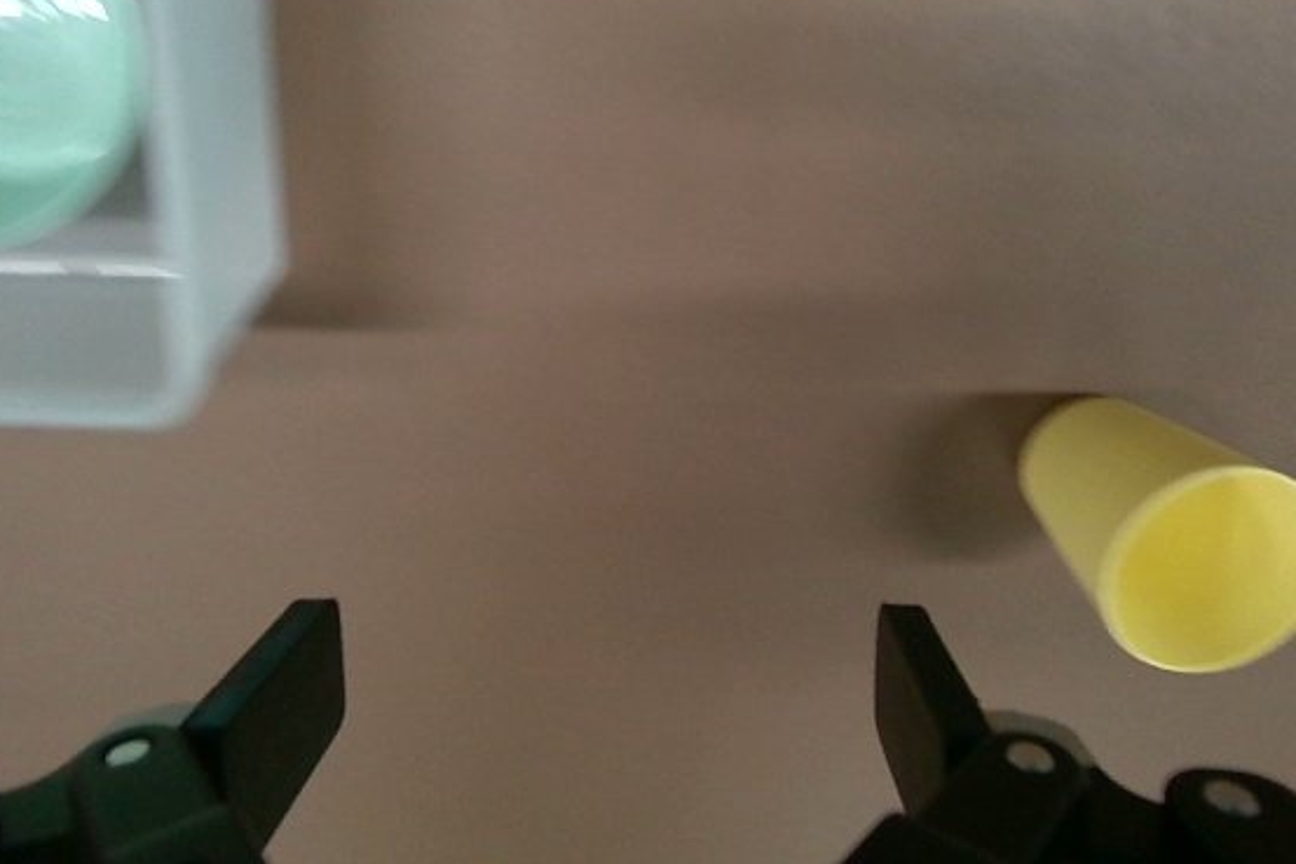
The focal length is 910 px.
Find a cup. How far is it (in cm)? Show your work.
Position in the image: (1203, 551)
Edge pixels: (1117, 640), (1212, 441)
Span in the image = sqrt((1212 - 1117)^2 + (640 - 441)^2) = 221 px
Real span ≈ 7.3 cm
Depth = focal length * real span / span in the image = 910 * 7.3 / 221 = 30.1 cm
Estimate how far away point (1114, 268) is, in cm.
34.1
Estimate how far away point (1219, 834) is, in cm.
9.1
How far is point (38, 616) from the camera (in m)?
0.352
